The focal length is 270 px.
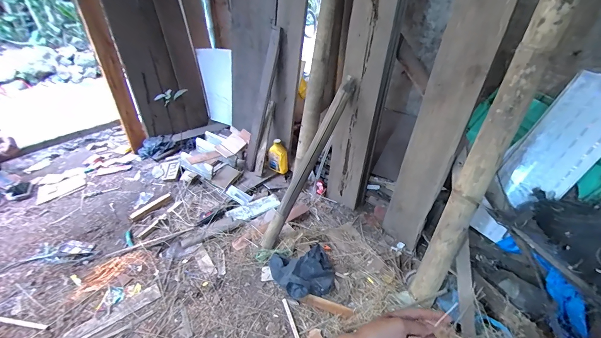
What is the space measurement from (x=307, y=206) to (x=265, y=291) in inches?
19.01

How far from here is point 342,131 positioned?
1.268 m

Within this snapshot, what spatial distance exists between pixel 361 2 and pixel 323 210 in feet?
3.044

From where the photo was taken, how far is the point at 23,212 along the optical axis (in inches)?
52.08

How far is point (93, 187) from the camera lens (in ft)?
4.864

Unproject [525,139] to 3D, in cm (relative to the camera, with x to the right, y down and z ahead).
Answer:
(88.4, -11.8, 105.6)

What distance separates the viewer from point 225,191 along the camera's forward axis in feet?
4.717

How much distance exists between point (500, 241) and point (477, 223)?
98mm

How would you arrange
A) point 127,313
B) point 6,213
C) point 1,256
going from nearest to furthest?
point 127,313, point 1,256, point 6,213

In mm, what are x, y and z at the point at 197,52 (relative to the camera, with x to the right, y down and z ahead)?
(-708, -798, 1835)

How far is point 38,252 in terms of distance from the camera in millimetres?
1119

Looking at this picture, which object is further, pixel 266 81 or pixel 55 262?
pixel 266 81

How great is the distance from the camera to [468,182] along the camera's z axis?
0.805 meters

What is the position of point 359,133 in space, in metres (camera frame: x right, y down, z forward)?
(0.268, -0.162, 1.225)

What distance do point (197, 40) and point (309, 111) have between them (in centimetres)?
121.0

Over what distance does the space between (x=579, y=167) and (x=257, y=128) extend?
1373mm

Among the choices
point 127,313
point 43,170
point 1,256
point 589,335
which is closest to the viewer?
point 589,335

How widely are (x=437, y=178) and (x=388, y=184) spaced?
1.118 feet

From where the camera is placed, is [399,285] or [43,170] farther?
[43,170]

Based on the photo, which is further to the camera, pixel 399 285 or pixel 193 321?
pixel 399 285

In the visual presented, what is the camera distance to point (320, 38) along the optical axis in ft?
3.957

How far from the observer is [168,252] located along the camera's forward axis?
116.0 centimetres

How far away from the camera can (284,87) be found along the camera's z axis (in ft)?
4.753
